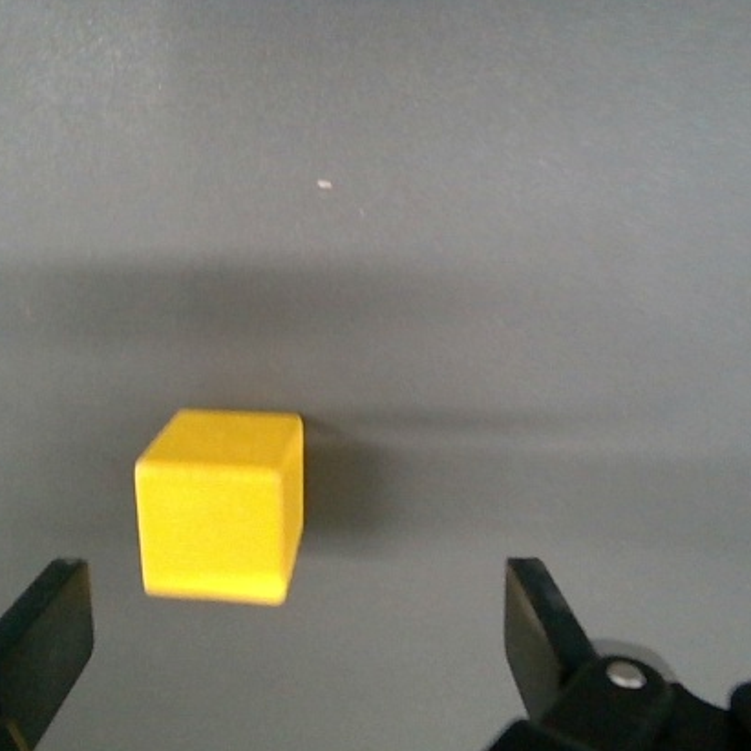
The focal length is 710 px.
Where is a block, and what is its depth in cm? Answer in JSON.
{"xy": [222, 503], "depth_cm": 22.5}
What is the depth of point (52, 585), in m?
0.138
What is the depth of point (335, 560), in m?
0.286
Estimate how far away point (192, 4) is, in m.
0.239
